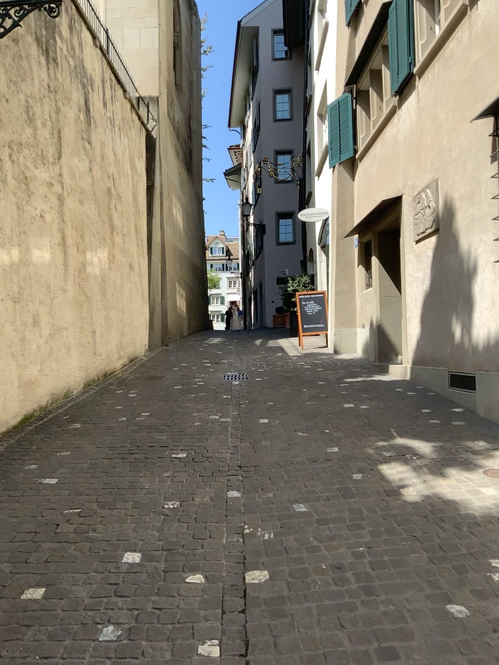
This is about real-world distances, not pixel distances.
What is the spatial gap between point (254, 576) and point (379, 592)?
1.95 feet

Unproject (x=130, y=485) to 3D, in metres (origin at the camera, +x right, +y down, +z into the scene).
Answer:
(-0.83, 1.08, 3.84)

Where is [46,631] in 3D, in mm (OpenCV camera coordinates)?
(-839, 1239, 2285)

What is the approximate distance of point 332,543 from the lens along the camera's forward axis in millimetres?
2996

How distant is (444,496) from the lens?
356 cm

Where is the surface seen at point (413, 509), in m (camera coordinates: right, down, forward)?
(0.99, 1.09, 3.37)

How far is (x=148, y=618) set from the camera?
239 centimetres

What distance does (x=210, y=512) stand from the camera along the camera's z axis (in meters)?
3.44

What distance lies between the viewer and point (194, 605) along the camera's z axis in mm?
2490

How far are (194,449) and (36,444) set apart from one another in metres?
1.39

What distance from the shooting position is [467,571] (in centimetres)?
267

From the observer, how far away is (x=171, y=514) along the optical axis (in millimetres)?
3404

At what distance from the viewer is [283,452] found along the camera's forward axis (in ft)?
14.9

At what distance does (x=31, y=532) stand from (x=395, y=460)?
8.54 ft

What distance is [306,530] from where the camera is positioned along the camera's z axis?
3158 mm
